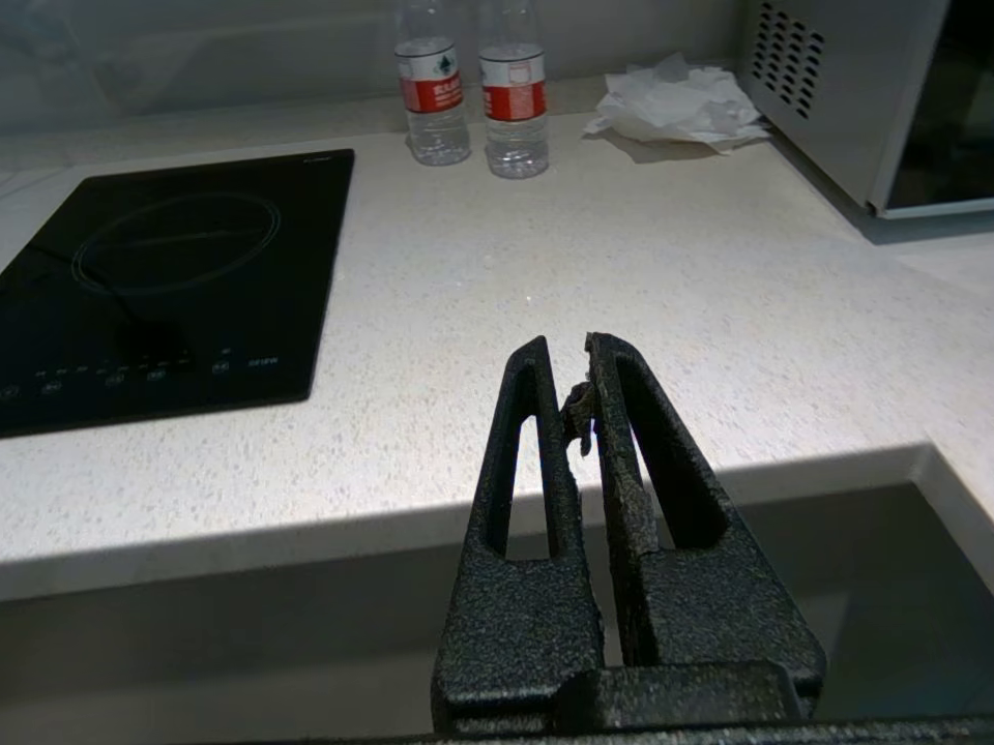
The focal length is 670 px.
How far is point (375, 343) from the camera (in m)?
0.50
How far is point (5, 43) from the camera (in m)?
0.72
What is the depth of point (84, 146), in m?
0.78
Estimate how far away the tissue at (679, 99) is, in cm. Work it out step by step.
Real size ≈ 17.1 cm
Edge pixels: (608, 89), (758, 112)
Size in the image = √((758 - 608)² + (112 - 89)²) = 152 px
Distance = focal length × real size / size in the image = 670 × 17.1 / 152 = 75.4 cm
